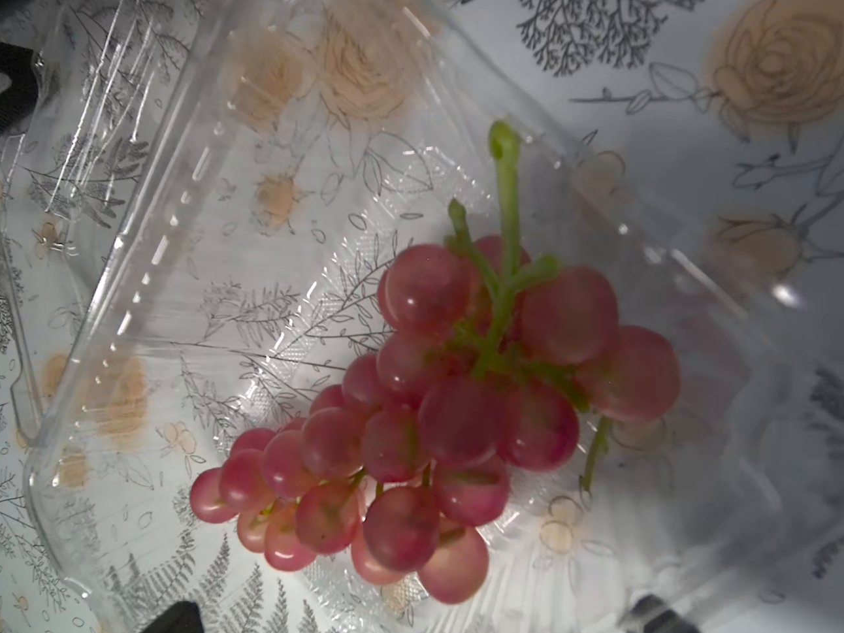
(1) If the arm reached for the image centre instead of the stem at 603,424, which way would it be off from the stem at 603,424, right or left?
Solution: Left
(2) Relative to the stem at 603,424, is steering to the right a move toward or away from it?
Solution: Toward
